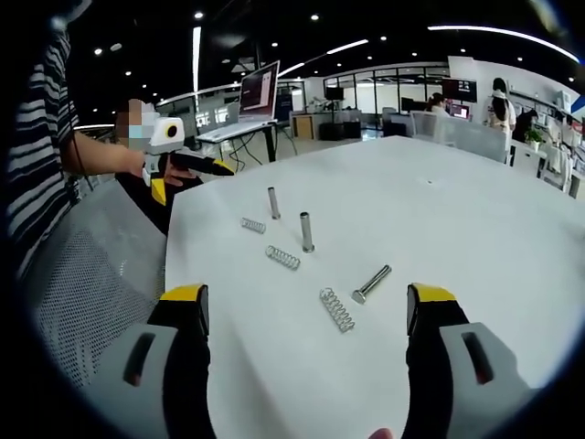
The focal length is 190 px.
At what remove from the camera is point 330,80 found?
511.9 cm

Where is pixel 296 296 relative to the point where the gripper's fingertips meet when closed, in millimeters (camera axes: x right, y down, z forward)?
(-9, 36, 80)

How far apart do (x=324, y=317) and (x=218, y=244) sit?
8.70 inches

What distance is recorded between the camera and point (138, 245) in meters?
0.251

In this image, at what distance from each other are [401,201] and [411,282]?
23.7 cm

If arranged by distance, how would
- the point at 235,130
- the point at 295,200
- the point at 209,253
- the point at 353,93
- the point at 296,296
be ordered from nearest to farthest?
the point at 296,296 < the point at 209,253 < the point at 295,200 < the point at 235,130 < the point at 353,93

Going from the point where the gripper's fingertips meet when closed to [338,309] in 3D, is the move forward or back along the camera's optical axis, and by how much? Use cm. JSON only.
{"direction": "forward", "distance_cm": 5.7}

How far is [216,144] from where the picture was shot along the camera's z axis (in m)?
0.590

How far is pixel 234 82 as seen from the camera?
15.399 feet

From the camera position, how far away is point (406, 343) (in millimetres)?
130

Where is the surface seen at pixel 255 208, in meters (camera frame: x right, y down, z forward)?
(-0.102, -0.006, 0.427)

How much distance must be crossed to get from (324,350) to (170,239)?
0.360m

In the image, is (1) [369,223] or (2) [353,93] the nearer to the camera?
(1) [369,223]

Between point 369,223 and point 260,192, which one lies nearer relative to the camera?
point 369,223

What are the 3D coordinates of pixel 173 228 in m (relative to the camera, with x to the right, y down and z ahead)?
(-0.296, 0.040, 0.377)

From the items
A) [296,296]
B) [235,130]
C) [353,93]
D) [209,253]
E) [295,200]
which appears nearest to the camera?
[296,296]

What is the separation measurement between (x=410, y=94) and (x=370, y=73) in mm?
1385

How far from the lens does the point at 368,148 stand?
882 millimetres

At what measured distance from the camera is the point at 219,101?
4.591 m

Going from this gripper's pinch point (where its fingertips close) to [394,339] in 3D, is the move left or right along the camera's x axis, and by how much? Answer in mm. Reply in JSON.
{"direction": "right", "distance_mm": 84}

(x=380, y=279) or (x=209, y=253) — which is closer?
(x=380, y=279)

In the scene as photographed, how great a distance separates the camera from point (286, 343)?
15.2cm

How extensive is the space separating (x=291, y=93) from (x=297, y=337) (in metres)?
6.143

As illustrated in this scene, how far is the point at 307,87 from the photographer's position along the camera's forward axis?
16.947ft

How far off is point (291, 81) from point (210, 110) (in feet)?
8.372

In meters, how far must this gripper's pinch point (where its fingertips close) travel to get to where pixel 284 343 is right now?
0.072

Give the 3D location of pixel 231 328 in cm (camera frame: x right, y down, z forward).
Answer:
(-7.3, 12.5, 16.8)
